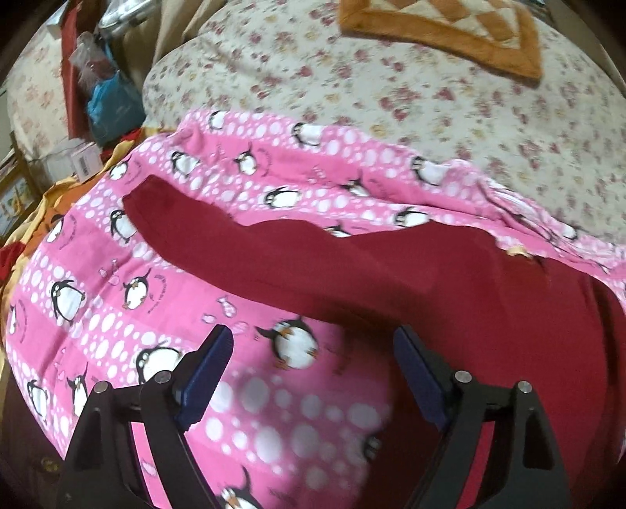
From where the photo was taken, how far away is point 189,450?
0.04 metres

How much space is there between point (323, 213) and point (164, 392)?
0.948 ft

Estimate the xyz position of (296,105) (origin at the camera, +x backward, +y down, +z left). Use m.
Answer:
(-0.358, -0.277, 0.029)

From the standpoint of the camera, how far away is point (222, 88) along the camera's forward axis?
378 mm

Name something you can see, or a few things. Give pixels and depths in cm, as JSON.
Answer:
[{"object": "dark red fleece garment", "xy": [352, 274], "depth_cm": 18.5}]

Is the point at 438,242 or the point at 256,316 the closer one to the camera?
the point at 256,316

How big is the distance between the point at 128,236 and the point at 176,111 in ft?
1.25

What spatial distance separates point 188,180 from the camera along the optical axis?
0.33 m

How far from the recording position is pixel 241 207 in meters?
0.34

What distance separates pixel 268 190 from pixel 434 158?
261 millimetres

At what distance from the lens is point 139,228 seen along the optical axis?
0.26 metres

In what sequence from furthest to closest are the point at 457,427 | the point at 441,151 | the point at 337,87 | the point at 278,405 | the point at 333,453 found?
the point at 337,87
the point at 441,151
the point at 278,405
the point at 333,453
the point at 457,427

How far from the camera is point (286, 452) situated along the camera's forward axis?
0.374 ft

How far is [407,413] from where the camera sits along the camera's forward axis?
0.418 feet

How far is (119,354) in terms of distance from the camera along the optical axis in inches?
6.19

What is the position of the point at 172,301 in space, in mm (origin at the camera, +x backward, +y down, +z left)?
(-205, 38, 138)

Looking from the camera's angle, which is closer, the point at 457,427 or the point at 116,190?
the point at 457,427

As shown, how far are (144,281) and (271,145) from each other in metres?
0.28
